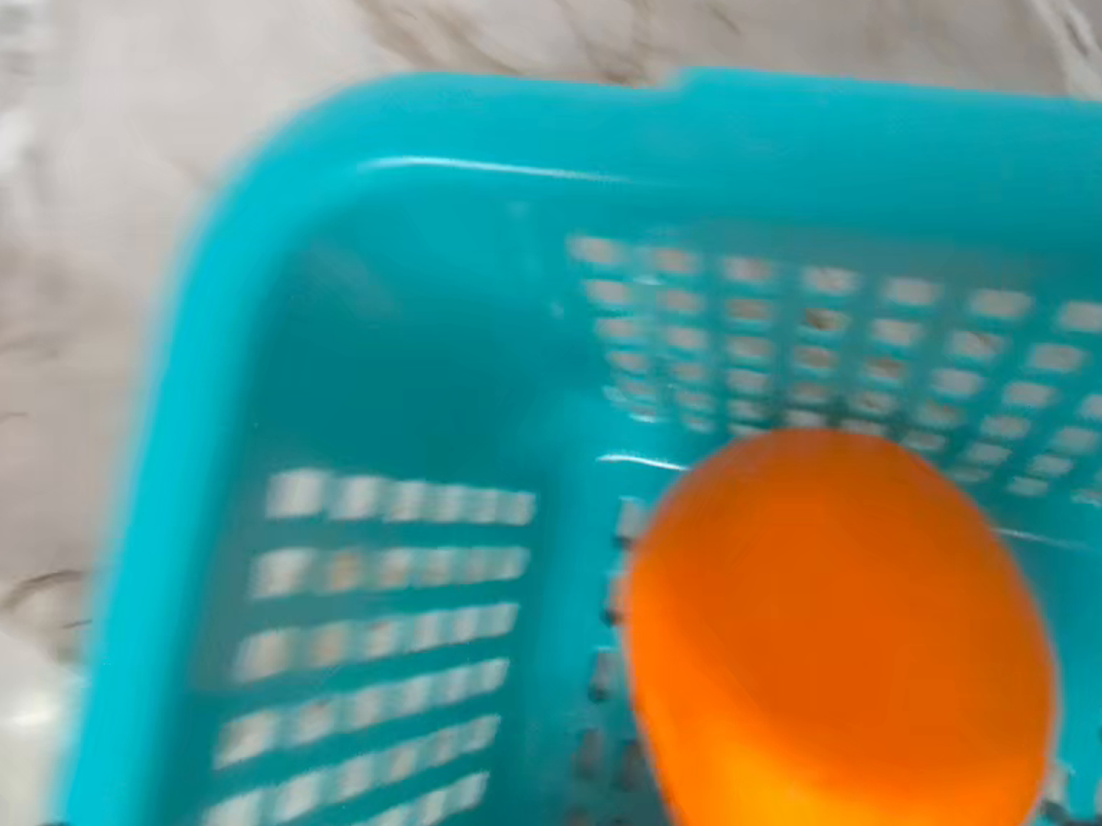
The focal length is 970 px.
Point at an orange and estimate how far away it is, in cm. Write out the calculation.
Pixel: (840, 658)
Edges: (645, 732), (1042, 622)
Size in pixels = sqrt((1042 - 645)^2 + (732 - 622)^2) = 412 px
Actual size: about 6.3 cm
Distance from the camera = focal length * actual size / size in pixels = 970 * 6.3 / 412 = 14.8 cm
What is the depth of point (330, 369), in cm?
14.1
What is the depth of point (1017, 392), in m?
0.149
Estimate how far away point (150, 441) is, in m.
0.126
